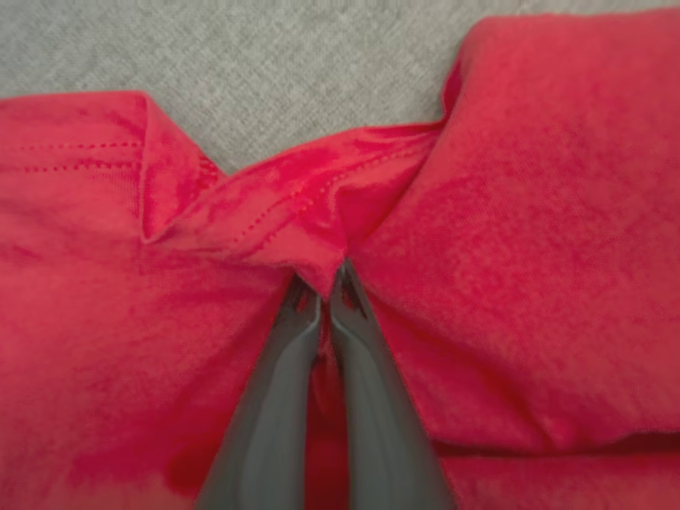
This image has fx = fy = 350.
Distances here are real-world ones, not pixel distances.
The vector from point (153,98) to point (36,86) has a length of 0.03 m.
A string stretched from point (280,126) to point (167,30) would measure 0.04 m.
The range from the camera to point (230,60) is 0.08 m.
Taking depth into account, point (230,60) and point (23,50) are 0.05 m apart.
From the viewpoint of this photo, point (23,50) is 0.08 m away.
